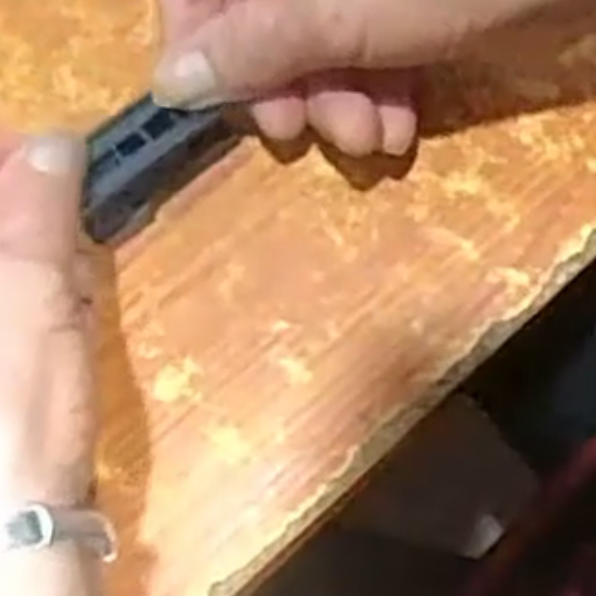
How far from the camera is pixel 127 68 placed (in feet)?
1.275

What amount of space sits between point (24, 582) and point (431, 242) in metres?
0.157

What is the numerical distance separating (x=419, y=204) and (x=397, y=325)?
3.7cm

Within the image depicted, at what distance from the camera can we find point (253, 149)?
37.6 centimetres

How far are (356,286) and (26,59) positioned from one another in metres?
0.124

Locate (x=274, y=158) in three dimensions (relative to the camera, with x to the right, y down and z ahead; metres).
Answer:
(-0.007, -0.041, 0.375)

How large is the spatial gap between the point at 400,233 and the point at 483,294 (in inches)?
1.18

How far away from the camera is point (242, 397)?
35.6 cm

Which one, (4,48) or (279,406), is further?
(4,48)

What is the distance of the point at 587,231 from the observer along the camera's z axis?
0.361 m

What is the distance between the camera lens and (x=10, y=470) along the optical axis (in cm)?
26.7

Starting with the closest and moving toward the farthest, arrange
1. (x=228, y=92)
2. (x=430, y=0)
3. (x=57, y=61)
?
(x=430, y=0), (x=228, y=92), (x=57, y=61)

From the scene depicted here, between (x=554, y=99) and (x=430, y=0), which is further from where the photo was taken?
(x=554, y=99)

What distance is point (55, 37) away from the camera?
395 millimetres

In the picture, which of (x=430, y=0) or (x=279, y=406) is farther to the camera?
(x=279, y=406)

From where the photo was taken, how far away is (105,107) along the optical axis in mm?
387

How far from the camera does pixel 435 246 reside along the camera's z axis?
0.365 metres

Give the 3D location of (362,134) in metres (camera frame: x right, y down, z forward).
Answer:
(0.017, -0.044, 0.341)

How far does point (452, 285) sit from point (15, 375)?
0.441 ft

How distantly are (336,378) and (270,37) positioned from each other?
95 mm

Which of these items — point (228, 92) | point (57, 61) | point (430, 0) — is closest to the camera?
point (430, 0)

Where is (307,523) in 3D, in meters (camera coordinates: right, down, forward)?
(0.003, 0.061, 0.348)

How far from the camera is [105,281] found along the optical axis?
1.206 feet
